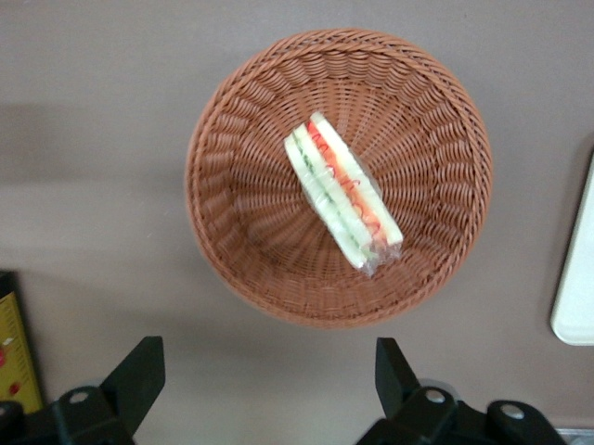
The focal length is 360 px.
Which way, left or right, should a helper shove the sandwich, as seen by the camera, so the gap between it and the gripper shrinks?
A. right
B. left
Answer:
B
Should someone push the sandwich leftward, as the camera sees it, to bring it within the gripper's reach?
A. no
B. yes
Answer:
B
